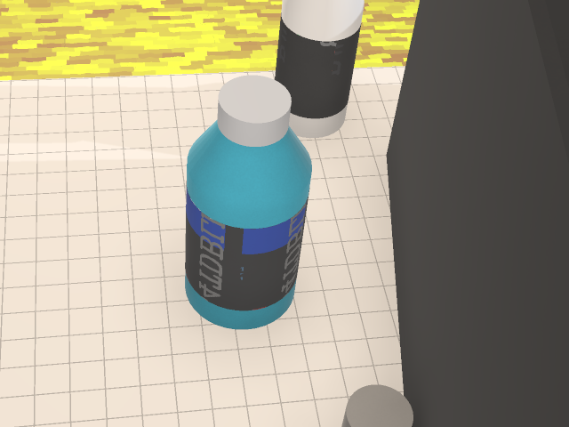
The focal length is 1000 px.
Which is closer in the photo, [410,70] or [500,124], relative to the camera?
[500,124]

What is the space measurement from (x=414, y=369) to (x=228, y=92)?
0.145 meters

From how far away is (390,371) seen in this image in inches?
18.58

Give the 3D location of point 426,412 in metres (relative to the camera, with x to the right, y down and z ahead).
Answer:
(0.058, 0.081, 0.409)

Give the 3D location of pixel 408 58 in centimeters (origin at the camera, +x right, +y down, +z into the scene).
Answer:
(6.4, -8.0, 51.8)

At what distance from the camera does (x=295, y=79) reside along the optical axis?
55.0 cm

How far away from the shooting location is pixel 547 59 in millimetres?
282

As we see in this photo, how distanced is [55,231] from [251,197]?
14.1 centimetres

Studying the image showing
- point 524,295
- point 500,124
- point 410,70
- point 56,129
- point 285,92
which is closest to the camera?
point 524,295

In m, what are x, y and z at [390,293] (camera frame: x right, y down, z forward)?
(0.053, 0.040, 0.504)

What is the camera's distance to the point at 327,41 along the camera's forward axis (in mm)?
527

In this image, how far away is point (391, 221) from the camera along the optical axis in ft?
1.759

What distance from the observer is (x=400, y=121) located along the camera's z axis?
53.0 cm

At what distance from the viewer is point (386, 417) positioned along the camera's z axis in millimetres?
416

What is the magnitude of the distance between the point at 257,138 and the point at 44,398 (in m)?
0.153

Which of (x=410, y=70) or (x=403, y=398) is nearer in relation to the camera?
(x=403, y=398)

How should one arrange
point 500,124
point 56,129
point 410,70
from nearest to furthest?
point 500,124 < point 410,70 < point 56,129

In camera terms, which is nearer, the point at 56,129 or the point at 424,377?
the point at 424,377

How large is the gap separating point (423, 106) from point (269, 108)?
91 millimetres

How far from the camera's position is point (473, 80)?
36.6 centimetres

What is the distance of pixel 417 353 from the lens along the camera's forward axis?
1.435 ft

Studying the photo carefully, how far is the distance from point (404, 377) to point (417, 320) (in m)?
0.037

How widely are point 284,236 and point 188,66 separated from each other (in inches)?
48.41
